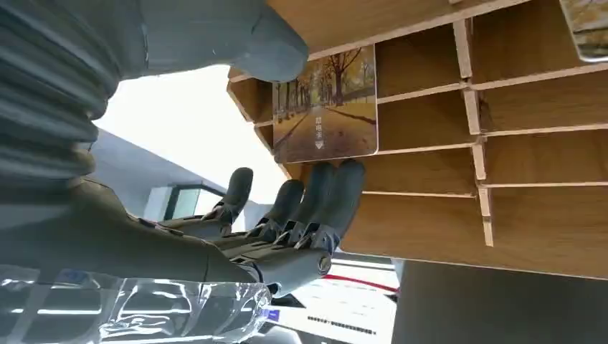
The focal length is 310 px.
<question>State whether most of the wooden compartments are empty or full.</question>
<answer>Mostly empty</answer>
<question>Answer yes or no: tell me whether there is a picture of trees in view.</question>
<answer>Yes</answer>
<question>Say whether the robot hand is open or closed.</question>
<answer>Partly open</answer>
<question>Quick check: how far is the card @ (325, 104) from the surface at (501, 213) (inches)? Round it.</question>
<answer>My estimate is 5 inches.</answer>
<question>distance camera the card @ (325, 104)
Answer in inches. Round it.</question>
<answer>Close to 5 inches.</answer>
